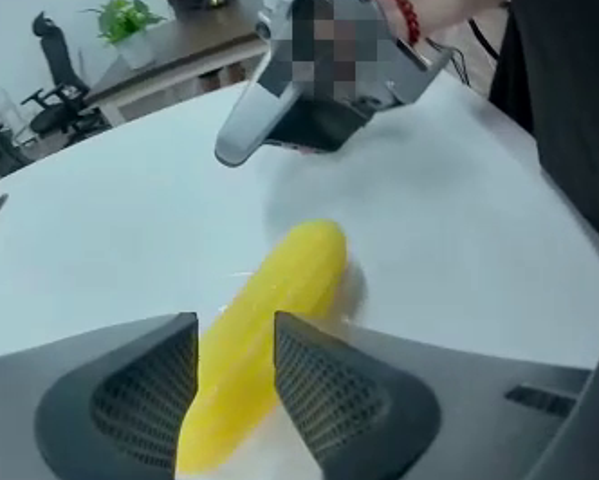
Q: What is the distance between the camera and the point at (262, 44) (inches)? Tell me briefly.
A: Estimated at 24.1 in.
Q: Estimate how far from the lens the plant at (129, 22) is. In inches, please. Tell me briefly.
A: 18.9 in from the camera.
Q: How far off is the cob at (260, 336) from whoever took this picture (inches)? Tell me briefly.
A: It's 5.5 in away.
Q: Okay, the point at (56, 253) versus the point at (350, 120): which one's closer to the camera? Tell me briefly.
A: It looks like the point at (350, 120) is nearer.
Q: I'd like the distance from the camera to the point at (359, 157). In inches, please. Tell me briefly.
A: Estimated at 10.6 in.
